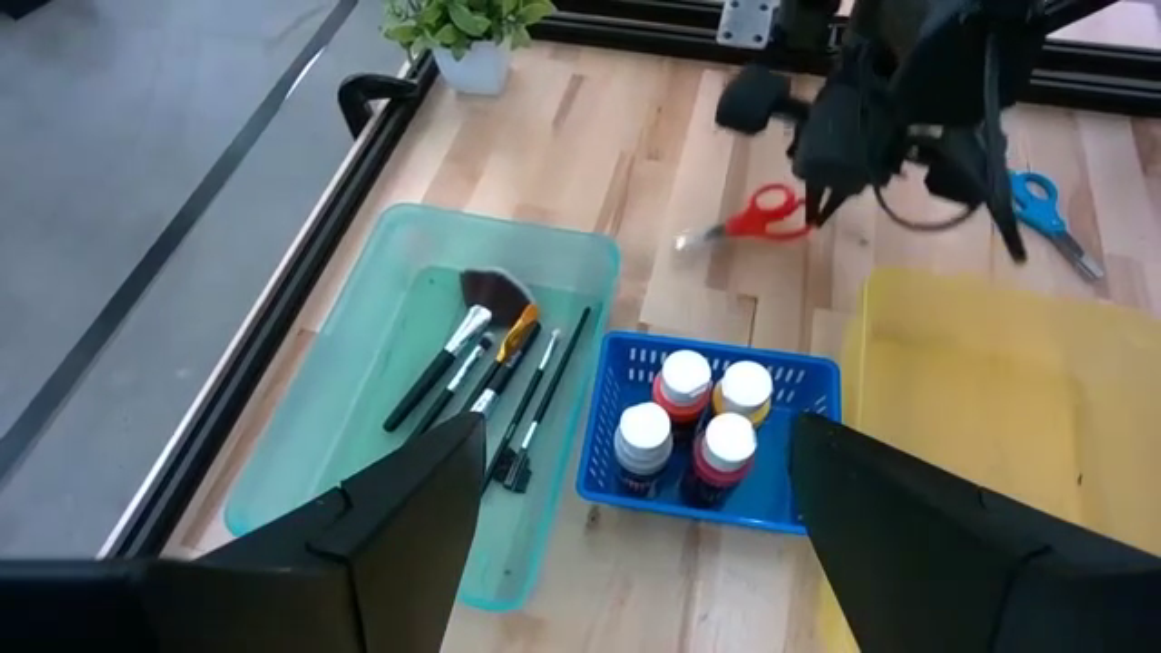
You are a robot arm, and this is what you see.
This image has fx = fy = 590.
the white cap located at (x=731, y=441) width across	2.6 centimeters
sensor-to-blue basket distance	38.9 centimeters
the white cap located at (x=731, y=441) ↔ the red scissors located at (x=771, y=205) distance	28.1 centimeters
